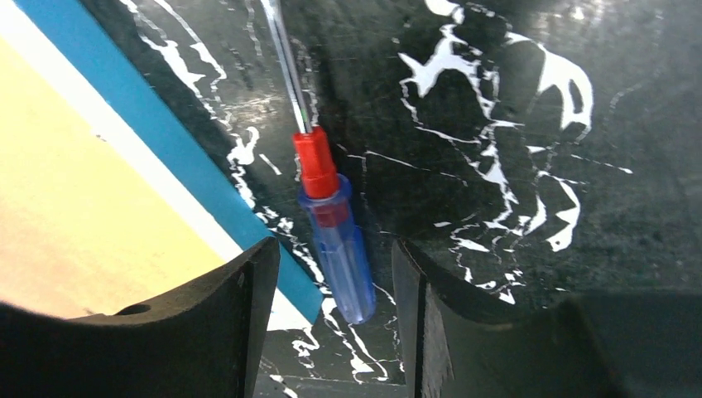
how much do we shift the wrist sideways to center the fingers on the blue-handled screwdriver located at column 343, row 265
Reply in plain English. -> The TCP must translate sideways to align with the blue-handled screwdriver located at column 343, row 265, by 0.4 cm right.
